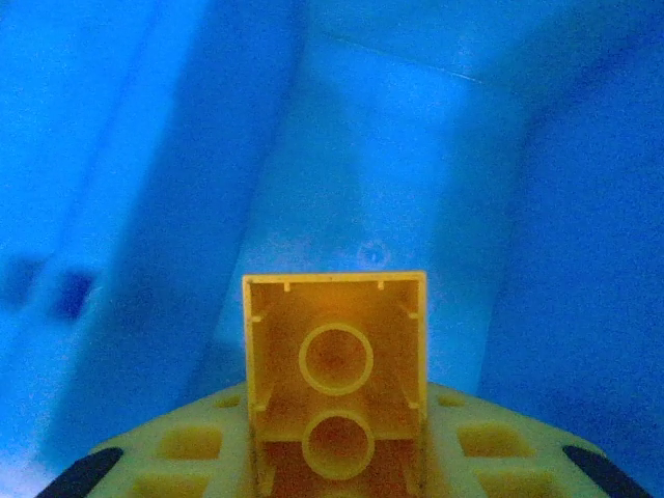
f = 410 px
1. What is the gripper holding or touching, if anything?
A yellow-orange toy building brick
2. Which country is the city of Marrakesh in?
Morocco
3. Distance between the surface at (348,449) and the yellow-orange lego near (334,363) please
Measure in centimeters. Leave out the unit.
1.6
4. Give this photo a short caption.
A yellow-orange toy brick sits between yellowish gripper fingers against a blue background.
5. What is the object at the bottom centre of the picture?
It is a hollow toy building brick with round tubes inside, like a Lego or Duplo piece.
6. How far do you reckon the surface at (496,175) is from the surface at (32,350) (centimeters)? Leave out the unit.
20.5
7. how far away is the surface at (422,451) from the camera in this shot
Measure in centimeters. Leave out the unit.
7.2
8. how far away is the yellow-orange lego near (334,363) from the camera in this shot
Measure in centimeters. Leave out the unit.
8.1
